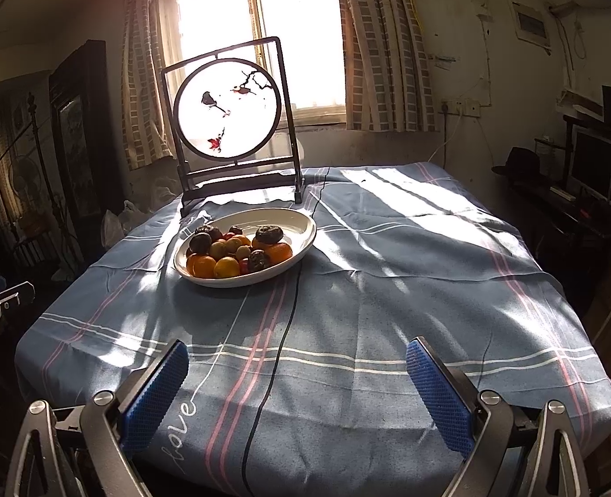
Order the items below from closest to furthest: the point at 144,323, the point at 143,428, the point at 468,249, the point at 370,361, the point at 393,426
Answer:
the point at 143,428 → the point at 393,426 → the point at 370,361 → the point at 144,323 → the point at 468,249

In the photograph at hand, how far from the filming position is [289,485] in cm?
14.8

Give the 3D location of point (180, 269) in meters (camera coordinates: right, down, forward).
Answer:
(-0.202, 0.032, 0.409)

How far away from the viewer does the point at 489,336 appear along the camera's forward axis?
245mm

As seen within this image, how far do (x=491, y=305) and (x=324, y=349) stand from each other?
0.715 ft

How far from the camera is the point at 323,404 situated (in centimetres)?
20.9

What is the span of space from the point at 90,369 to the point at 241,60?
75.4 cm

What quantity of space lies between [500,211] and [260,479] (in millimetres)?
1662

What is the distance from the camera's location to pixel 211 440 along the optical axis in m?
0.181

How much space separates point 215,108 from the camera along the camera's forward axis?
65.6 cm

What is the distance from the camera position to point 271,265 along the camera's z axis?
38.8 cm

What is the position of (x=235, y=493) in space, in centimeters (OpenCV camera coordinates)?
(-5.8, 20.3, 15.3)

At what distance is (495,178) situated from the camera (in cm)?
121.0

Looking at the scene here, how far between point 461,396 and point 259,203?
717 millimetres

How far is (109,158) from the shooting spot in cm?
143.5

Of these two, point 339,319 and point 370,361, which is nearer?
point 370,361

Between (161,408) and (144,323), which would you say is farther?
(144,323)

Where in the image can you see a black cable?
(283, 339)
